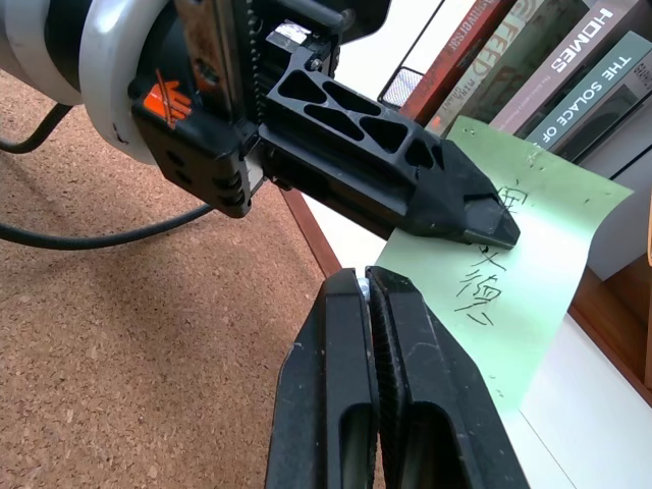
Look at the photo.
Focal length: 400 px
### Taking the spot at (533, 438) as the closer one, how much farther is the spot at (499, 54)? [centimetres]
About 24.4 cm.

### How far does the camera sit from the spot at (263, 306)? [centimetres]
It's about 22.4 cm away.

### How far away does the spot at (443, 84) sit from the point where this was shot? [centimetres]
It's roughly 57.5 cm from the lens.

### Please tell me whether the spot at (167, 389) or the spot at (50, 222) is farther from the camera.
That would be the spot at (50, 222).

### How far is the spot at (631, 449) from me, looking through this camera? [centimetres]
It's roughly 32.5 cm from the lens.

